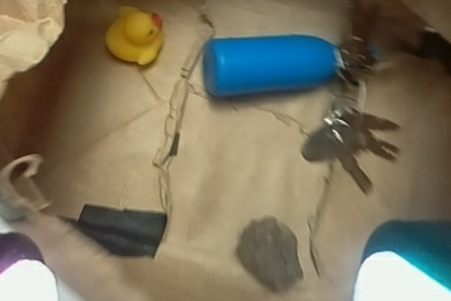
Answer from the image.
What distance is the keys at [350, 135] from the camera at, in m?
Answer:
approximately 0.260m
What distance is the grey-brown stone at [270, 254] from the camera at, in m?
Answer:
approximately 0.239m
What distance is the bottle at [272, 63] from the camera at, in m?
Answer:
approximately 0.234m
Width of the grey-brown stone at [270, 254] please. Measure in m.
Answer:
approximately 0.044m
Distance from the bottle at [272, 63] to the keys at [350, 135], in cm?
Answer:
approximately 7.4cm
